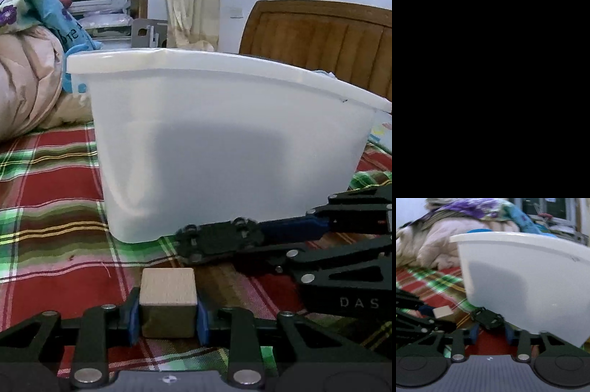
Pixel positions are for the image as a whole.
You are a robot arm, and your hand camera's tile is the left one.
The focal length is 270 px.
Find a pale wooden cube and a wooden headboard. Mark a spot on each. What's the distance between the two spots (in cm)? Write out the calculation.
Pale wooden cube: at (167, 307), depth ≈ 12.2 cm
Wooden headboard: at (347, 47), depth ≈ 73.6 cm
Difference across the image ≈ 114.4 cm
Depth difference = 73.6 - 12.2 = 61.4 cm
Total distance = √(difference across the image² + depth difference²) = √(114.4² + 61.4²) = 129.8 cm
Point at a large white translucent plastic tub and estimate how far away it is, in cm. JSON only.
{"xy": [221, 147], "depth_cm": 16.6}
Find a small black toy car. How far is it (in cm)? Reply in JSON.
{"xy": [219, 237], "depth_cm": 18.9}
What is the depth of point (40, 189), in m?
0.259
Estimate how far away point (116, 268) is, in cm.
18.1
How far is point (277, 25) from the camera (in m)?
1.055
